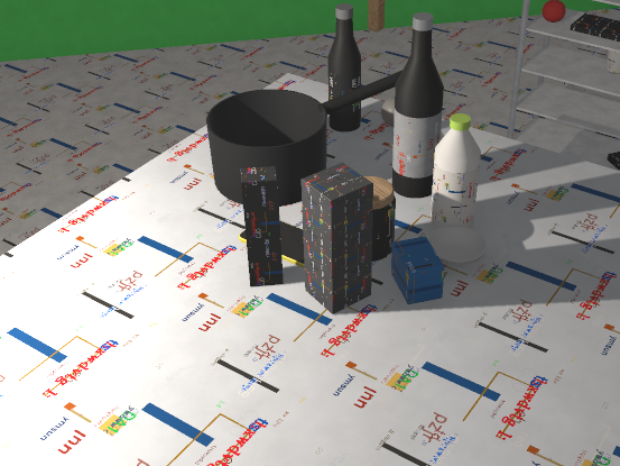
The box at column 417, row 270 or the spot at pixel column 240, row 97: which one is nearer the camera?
the box at column 417, row 270

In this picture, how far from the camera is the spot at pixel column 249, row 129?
1.57 metres

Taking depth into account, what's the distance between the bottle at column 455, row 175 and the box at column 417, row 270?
0.19 metres

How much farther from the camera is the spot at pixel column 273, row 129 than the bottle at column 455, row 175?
0.26 metres

